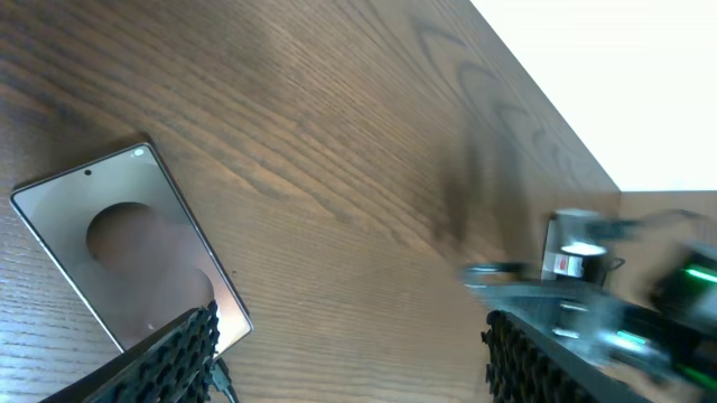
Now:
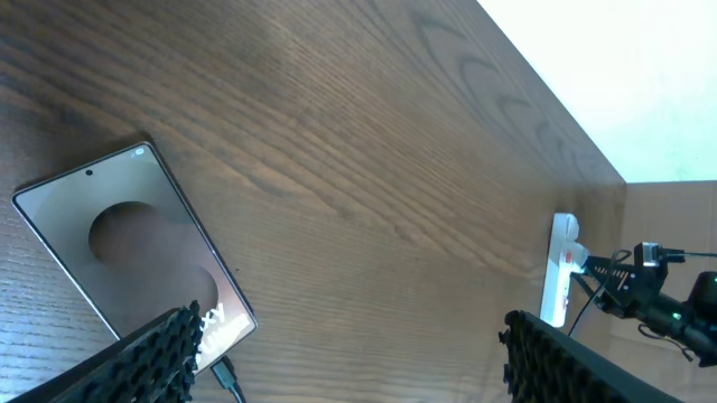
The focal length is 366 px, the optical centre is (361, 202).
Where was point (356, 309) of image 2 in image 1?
[352, 313]
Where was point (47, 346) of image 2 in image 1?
[41, 346]
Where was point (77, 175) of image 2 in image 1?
[76, 174]
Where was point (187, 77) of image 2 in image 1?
[188, 79]
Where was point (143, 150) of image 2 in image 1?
[143, 151]
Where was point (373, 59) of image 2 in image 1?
[373, 65]
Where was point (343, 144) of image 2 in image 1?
[341, 149]
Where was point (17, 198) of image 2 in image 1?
[15, 197]
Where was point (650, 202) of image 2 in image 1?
[643, 210]
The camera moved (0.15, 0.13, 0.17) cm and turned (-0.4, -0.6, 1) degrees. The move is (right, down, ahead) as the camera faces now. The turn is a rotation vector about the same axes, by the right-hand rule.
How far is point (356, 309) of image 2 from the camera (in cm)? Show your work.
Match in image 1: (352, 313)
Lens distortion: small
Corrected for the turn = (352, 313) rotated by (0.4, 0.6, -1) degrees = (358, 310)
Parallax in x = 358 - 356 = 2 px, too small to triangulate
Depth by eye ≈ 37.3 cm
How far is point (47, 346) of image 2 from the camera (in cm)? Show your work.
Match in image 1: (41, 346)
Lens distortion: small
Corrected for the turn = (41, 346) rotated by (0.4, 0.6, -1) degrees = (51, 347)
Parallax in x = 51 - 47 = 4 px, too small to triangulate
Depth by eye ≈ 21.5 cm
